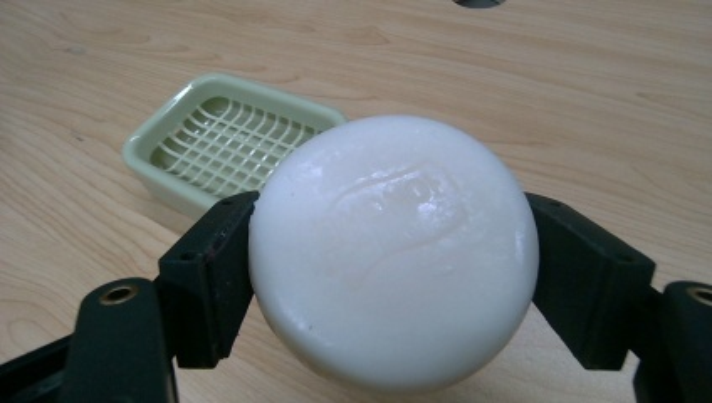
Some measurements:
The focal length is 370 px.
The camera is separated from point (595, 271) by 7.1 centimeters.
The estimated depth of point (190, 128) from the camera is 23.4 centimeters.
Point (311, 61) is at a depth of 28.5 centimeters.
From where the picture was taken, point (150, 289) is about 6.6 centimeters away.
Point (66, 178) lies at roughly 24.6 centimeters from the camera.
In camera coordinates, point (538, 37) has a depth of 26.9 centimeters.
From the lens, point (257, 210) is about 8.7 centimeters away.
